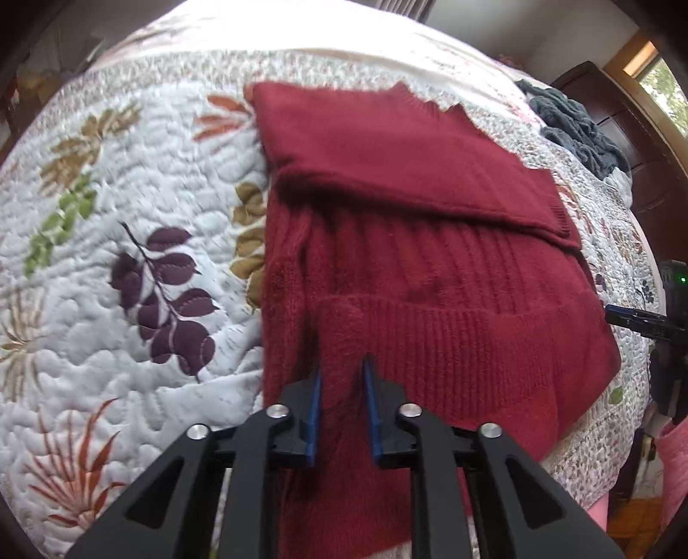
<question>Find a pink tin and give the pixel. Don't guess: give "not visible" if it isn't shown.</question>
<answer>not visible</answer>
<question>depth from camera for pixel (276, 354)</question>
<answer>Looks like 0.117 meters.</answer>
<question>What distance separates the sweater near (430, 267) from the camera? Don't guess: give "not visible" if it isn't shown.</question>
<answer>About 0.174 meters.</answer>
